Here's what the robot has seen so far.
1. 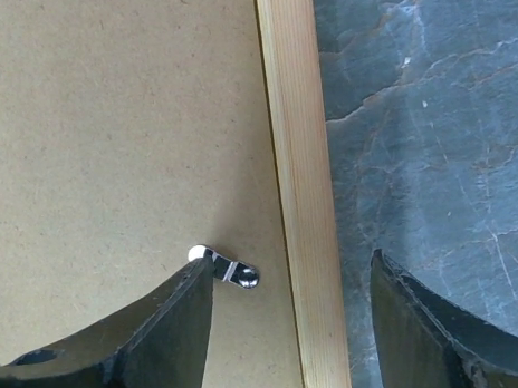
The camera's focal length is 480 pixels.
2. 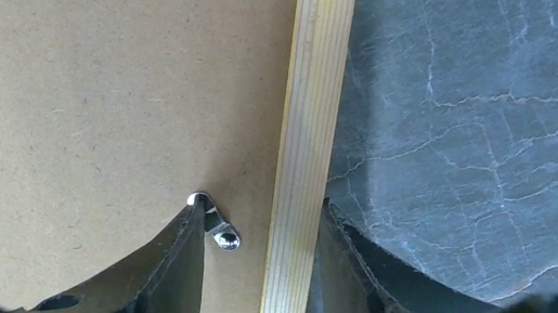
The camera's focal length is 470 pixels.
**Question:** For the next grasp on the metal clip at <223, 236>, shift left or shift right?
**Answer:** left

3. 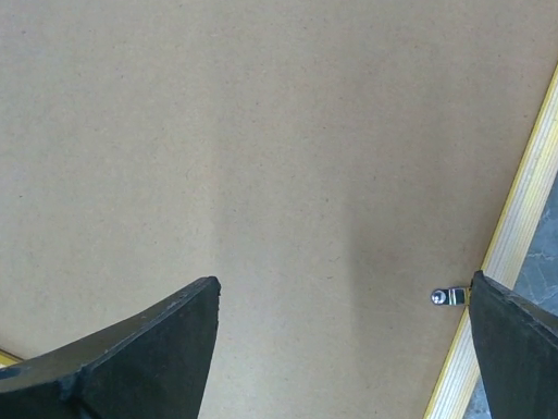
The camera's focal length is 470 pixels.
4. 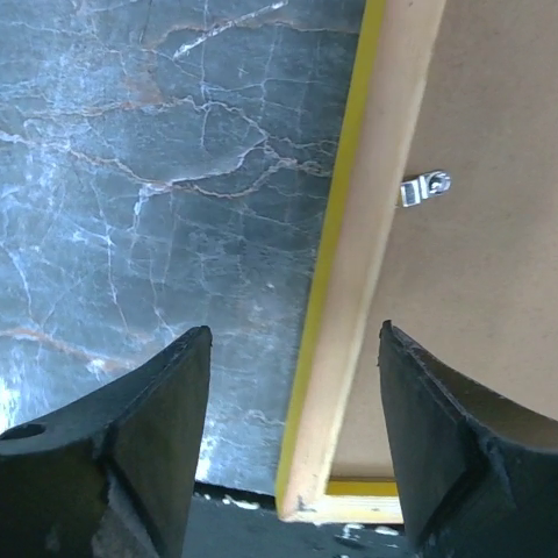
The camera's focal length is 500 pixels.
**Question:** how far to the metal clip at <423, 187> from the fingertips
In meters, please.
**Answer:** 0.06

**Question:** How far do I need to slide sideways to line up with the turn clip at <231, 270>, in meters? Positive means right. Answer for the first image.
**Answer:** -0.02

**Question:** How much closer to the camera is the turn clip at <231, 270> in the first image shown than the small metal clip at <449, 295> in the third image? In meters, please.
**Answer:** 0.06

